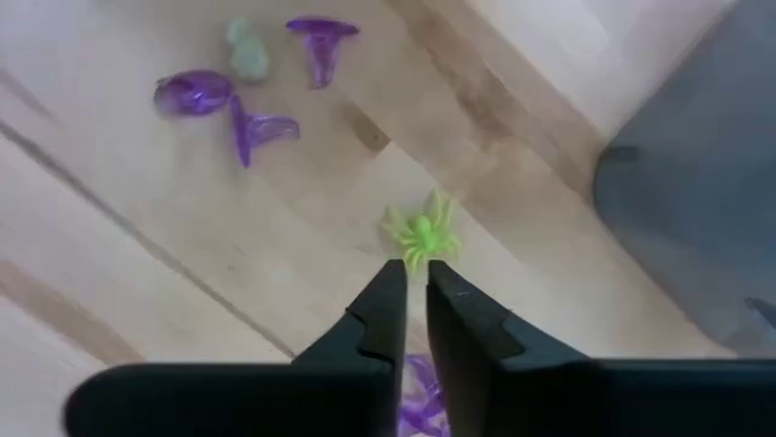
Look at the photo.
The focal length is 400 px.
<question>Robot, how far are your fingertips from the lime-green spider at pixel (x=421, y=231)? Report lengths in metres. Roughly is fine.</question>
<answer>roughly 0.04 metres</answer>
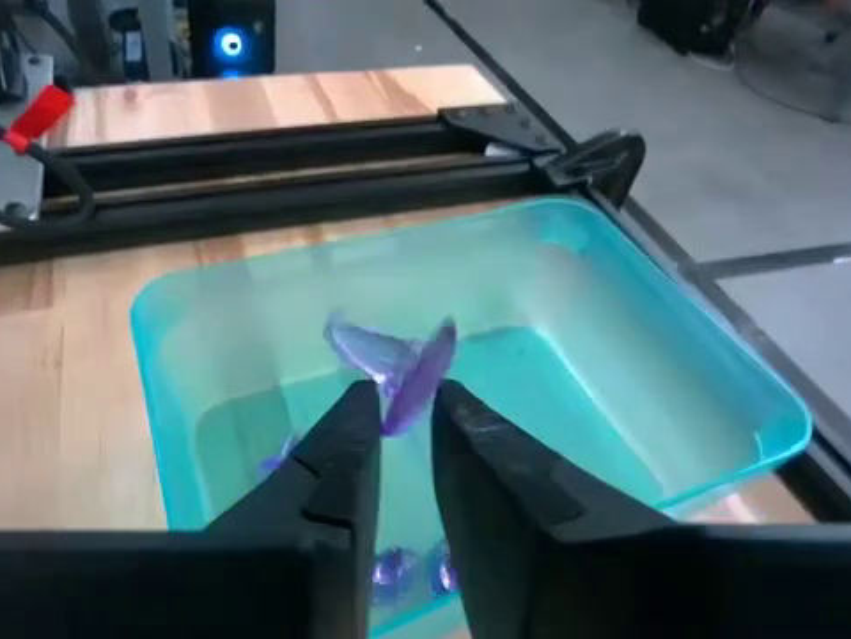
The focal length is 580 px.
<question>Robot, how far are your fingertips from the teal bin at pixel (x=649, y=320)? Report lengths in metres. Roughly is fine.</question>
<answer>roughly 0.15 metres</answer>
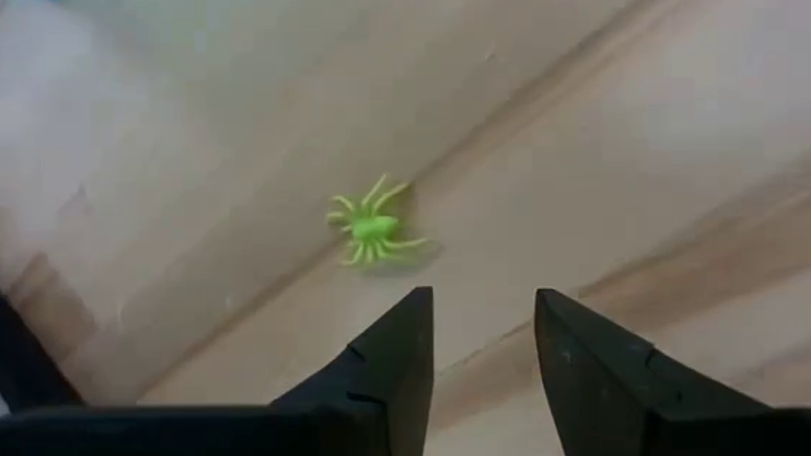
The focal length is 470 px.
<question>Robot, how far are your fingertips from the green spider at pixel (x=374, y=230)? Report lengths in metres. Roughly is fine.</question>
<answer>roughly 0.05 metres</answer>
